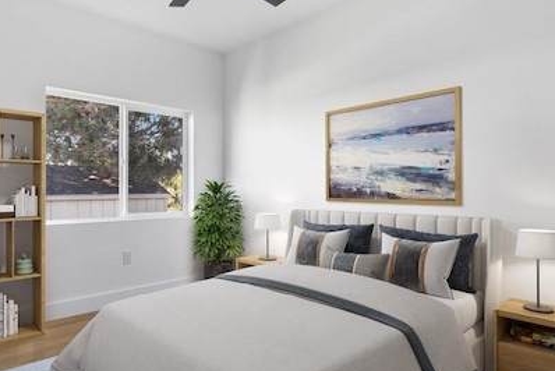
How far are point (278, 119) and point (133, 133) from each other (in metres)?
1.64

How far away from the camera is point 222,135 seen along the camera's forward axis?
200 inches

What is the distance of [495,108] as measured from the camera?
286 centimetres

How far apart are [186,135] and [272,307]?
10.6 feet

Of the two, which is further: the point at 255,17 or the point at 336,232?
the point at 255,17

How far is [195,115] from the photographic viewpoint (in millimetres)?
4795

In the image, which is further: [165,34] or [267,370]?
[165,34]

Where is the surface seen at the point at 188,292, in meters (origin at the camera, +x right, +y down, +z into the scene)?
(-0.55, 0.66, 2.39)

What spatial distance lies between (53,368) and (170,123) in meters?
3.08

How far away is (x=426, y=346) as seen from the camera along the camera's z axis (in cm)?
196

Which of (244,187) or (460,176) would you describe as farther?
(244,187)

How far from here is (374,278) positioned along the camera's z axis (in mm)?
2728

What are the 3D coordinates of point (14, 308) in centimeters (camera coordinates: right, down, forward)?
(-221, 104, 317)

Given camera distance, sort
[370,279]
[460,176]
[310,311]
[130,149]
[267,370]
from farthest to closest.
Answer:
[130,149]
[460,176]
[370,279]
[310,311]
[267,370]

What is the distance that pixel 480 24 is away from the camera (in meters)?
2.95

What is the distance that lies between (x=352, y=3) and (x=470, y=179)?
195 cm

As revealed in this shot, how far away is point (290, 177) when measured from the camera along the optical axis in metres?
4.25

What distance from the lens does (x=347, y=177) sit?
3.69 meters

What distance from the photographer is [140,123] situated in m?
4.42

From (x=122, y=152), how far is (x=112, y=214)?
2.24ft

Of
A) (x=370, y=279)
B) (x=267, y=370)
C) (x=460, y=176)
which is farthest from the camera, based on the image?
(x=460, y=176)

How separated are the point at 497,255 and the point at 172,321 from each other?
7.29 ft

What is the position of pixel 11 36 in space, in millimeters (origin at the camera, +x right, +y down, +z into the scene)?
(-2330, -1298, 3377)
